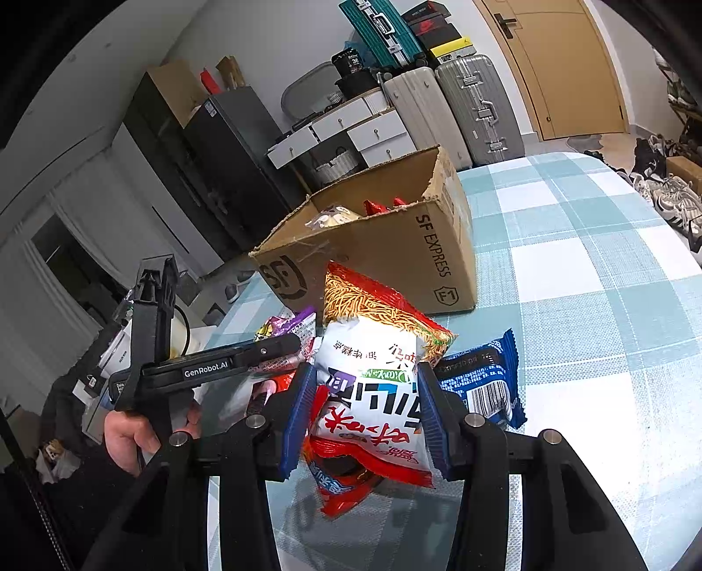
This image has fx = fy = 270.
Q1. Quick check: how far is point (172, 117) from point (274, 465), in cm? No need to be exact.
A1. 273 centimetres.

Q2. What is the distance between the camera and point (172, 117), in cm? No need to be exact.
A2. 147 centimetres.

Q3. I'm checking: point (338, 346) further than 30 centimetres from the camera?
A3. No.

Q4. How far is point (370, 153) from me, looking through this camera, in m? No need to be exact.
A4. 1.61 metres.

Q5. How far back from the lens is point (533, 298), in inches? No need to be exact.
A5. 7 inches.

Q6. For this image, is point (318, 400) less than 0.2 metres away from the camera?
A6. Yes.

